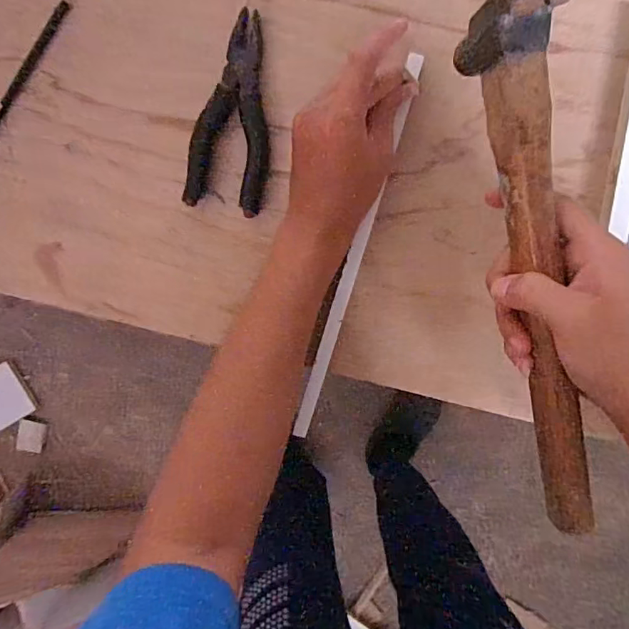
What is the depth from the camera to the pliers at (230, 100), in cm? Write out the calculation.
Edges: (244, 7), (250, 217)
Physical size parallel to the image plane: about 16.1 cm
Apparent size = sqrt((250 - 244)^2 + (217 - 7)^2) = 210 px
Focal length: about 510 px
Depth = focal length * physical size / apparent size = 510 * 16.1 / 210 = 39.1 cm
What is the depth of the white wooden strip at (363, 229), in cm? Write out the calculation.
Edges: (418, 53), (298, 437)
Physical size parallel to the image plane: about 30.5 cm
Apparent size = sqrt((418 - 298)^2 + (437 - 53)^2) = 402 px
Depth = focal length * physical size / apparent size = 510 * 30.5 / 402 = 38.7 cm
